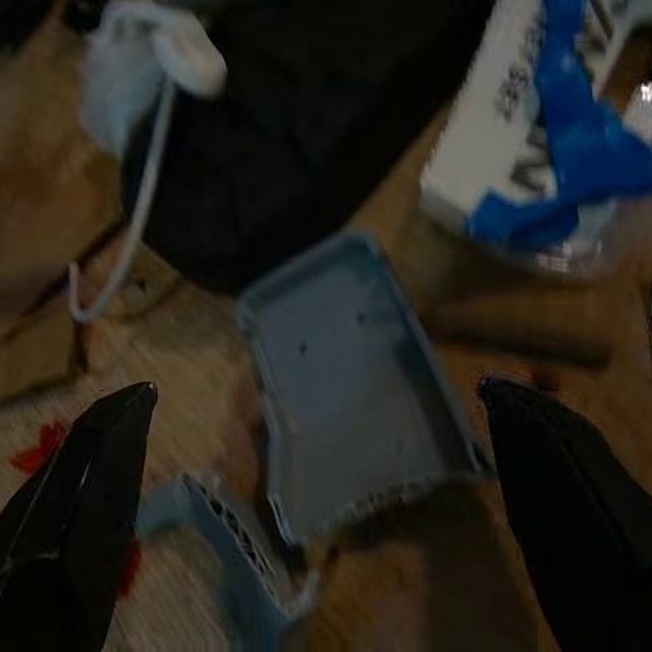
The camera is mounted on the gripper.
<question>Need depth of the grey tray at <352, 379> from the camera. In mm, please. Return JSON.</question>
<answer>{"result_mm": 145}</answer>
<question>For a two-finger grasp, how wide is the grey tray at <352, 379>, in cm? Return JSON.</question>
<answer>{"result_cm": 4.8}</answer>
